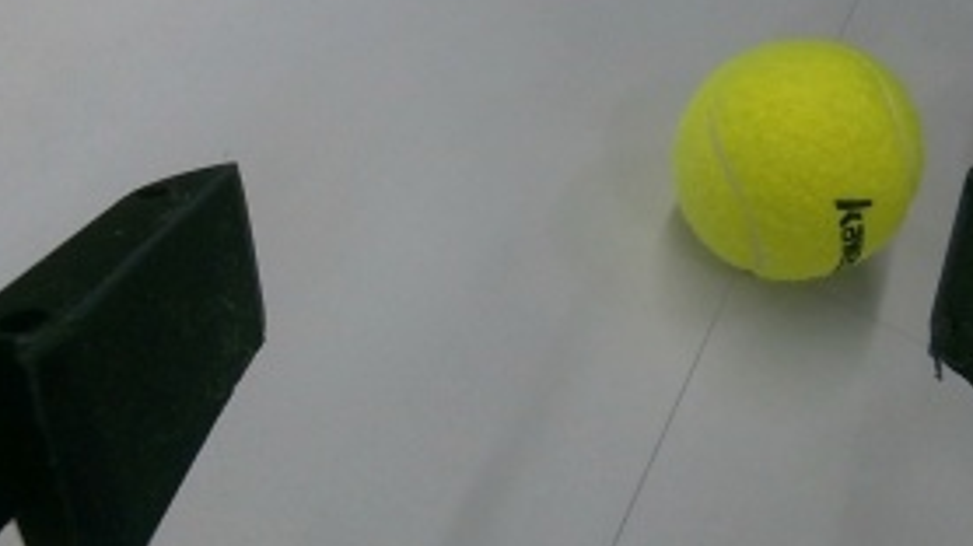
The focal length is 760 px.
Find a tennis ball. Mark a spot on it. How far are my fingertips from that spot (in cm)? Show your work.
Where the fingertips would meet: pixel (582, 233), depth ≈ 10.8 cm
Tennis ball: pixel (799, 152), depth ≈ 18.4 cm
Ahead = object depth - fingertip depth = 18.4 - 10.8 = 7.6 cm
Right of the fingertips ≈ 5.6 cm
Down from the fingertips ≈ -2.3 cm
Total distance = √(ahead² + right² + down²) = √(7.6² + 5.6² + (-2.3)²) = 9.7 cm
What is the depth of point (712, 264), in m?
0.234
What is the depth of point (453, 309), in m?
0.216
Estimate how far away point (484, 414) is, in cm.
19.9
